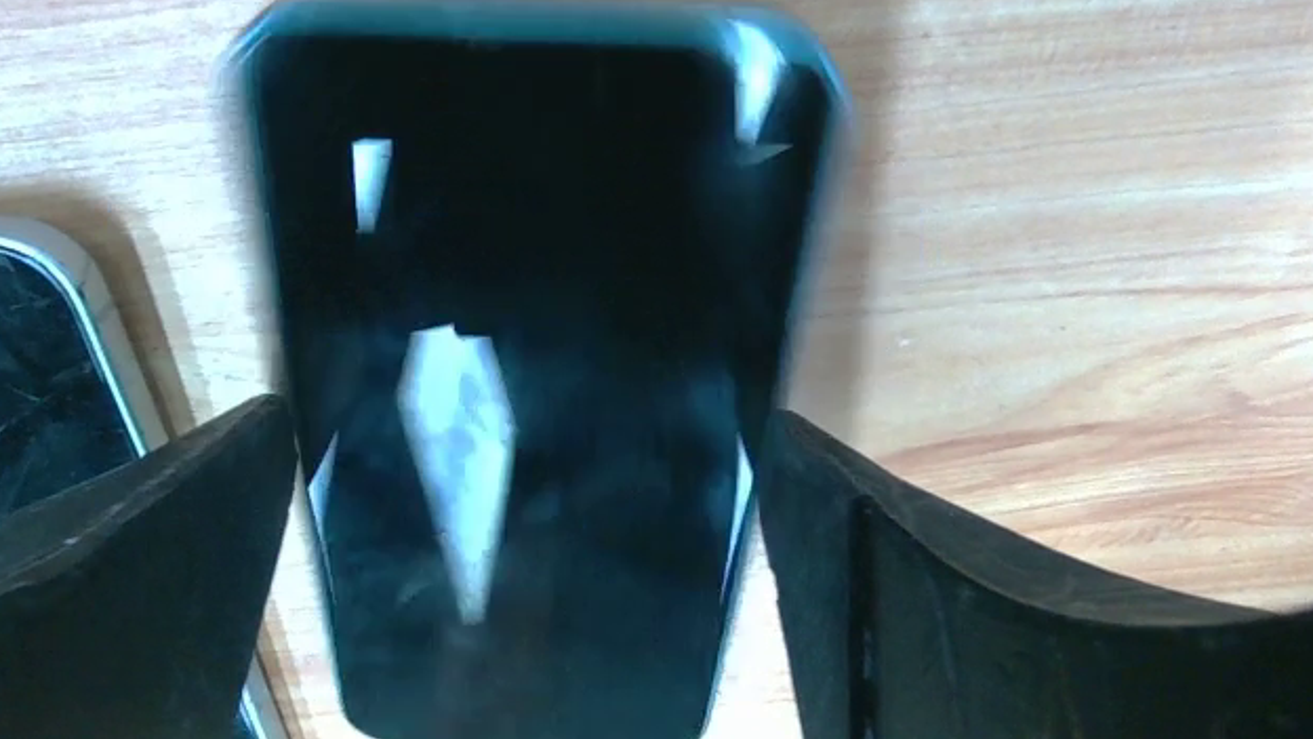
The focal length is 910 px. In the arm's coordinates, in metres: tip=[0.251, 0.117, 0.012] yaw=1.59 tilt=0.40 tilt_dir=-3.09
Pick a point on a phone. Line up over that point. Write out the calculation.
Phone: at (543, 161)
Where the gripper would land: (520, 418)
Gap right in the image ≈ 0.005 m
Gap up in the image ≈ 0.049 m
Image right, in the arm's axes = (cos(yaw), sin(yaw)) = (cos(1.59), sin(1.59)) = (-0.019, 1.000)
Image up, in the arm's axes = (-sin(yaw), cos(yaw)) = (-1.000, -0.019)
Move = gap right × image right + gap up × image up = 0.005 × (-0.019, 1.000) + 0.049 × (-1.000, -0.019) = (-0.049, 0.004) m
Target = tip + move = (0.251, 0.117) + (-0.049, 0.004) = (0.202, 0.121) m
Distance to move = √((-0.049)² + 0.004²) = 0.049 m
Lined up before moving (within 0.02 m)? 0.049 ≥ 0.02, so no
